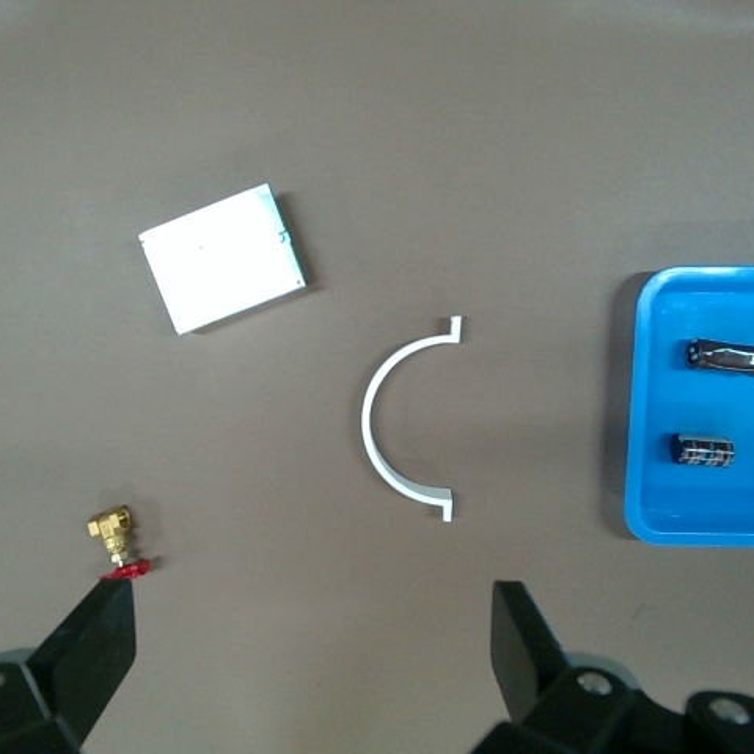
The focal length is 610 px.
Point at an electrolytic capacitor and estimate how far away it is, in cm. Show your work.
Location: (688, 448)
Opposite edges: (672, 448), (734, 453)
Span in pixels = √((734 − 672)² + (453 − 448)²) = 62 px
Actual span ≈ 5.5 cm
Distance from the camera = focal length × actual span ÷ span in pixels = 610 × 5.5 ÷ 62 = 54.1 cm
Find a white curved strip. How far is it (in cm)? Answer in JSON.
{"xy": [434, 495], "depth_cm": 59.9}
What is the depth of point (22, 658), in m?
0.119
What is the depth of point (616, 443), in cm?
60.1
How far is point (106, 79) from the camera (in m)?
0.578
